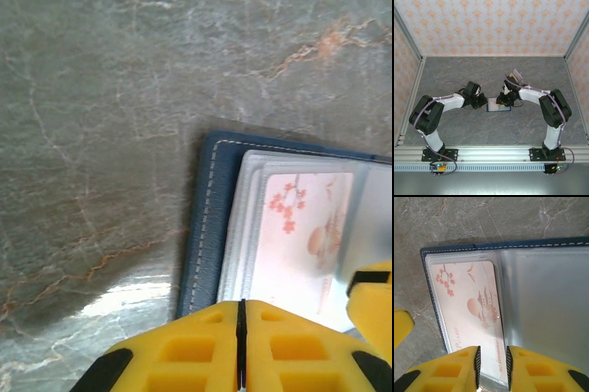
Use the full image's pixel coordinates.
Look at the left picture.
**Can you confirm the jaws are lined up with the pink card located at (303, 220) to within 5 cm?**
Yes

**Would lining up on the navy card holder located at (202, 220) mean heading right?**
No

**What's the depth of the navy card holder located at (202, 220) in this frame, in cm?**
Roughly 10.7 cm

**Would the hand remain short of the pink card located at (303, 220) following a 4 cm forward move along its axis?**
Yes

**In the picture from the camera on the wrist, what's the up/down difference between the navy card holder located at (202, 220) and the gripper's direction line, in cm?**
Up: 1.8 cm

